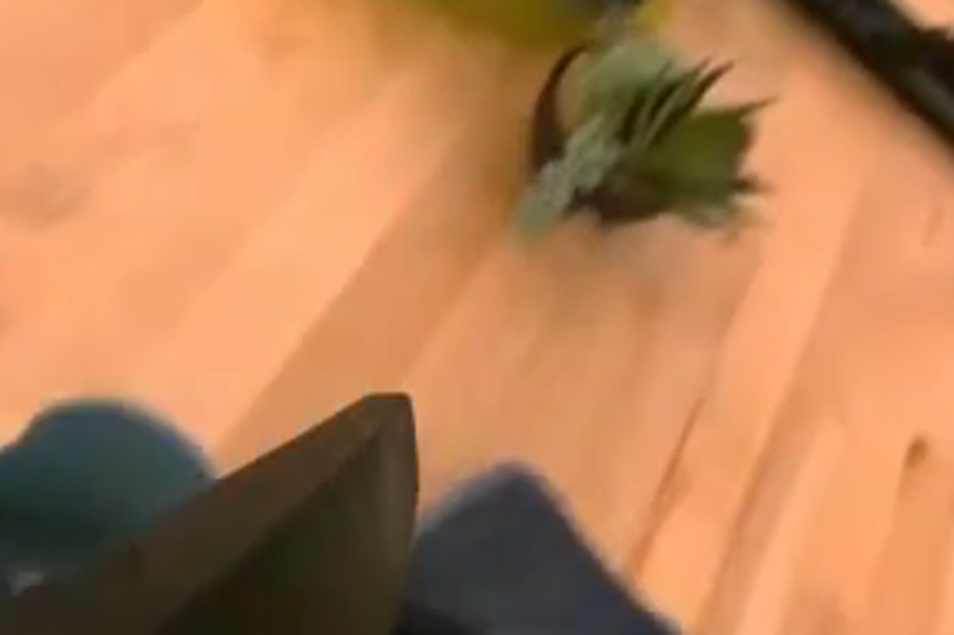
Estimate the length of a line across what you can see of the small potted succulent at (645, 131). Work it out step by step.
Physical span ≈ 11.7 cm
Edge pixels: (533, 131), (752, 131)
Span in pixels = 752 - 533 = 219 px
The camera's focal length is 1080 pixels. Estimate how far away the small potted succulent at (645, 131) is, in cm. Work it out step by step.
Depth = focal length · physical span / span in pixels = 1080 · 11.7 / 219 = 57.7 cm
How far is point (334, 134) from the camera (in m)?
0.539
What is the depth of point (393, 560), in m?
0.100
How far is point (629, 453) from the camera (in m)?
0.553
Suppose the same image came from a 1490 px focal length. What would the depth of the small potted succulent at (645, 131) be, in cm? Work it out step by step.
Depth = focal length · physical span / span in pixels = 1490 · 11.7 / 219 = 79.6 cm
